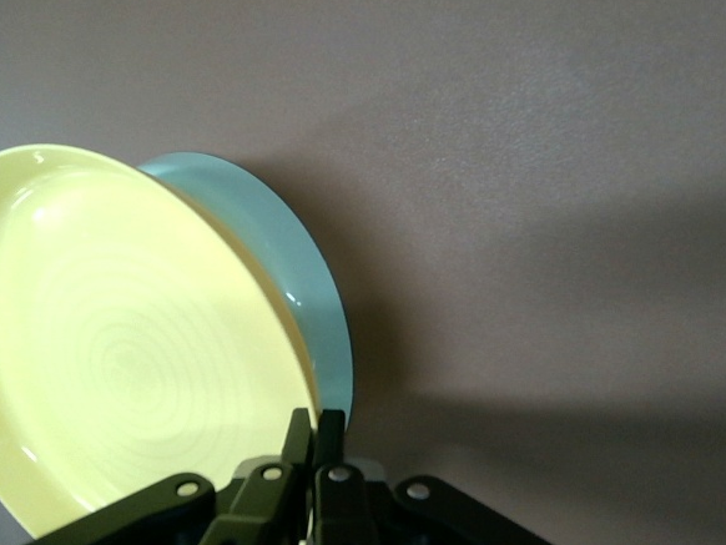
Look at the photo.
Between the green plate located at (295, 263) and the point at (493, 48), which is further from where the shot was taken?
The green plate located at (295, 263), it's more distant.
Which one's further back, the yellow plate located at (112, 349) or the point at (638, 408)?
The yellow plate located at (112, 349) sits farther back.
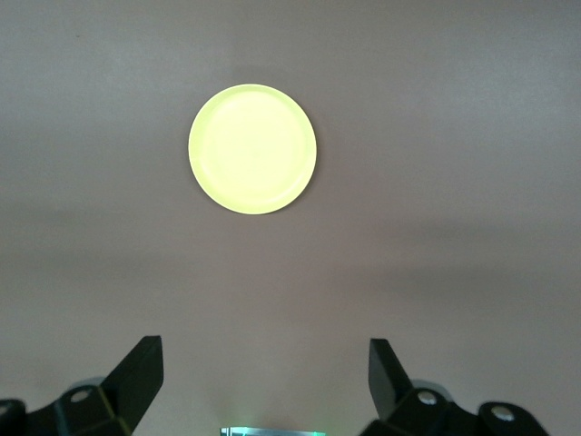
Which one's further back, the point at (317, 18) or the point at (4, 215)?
The point at (4, 215) sits farther back.
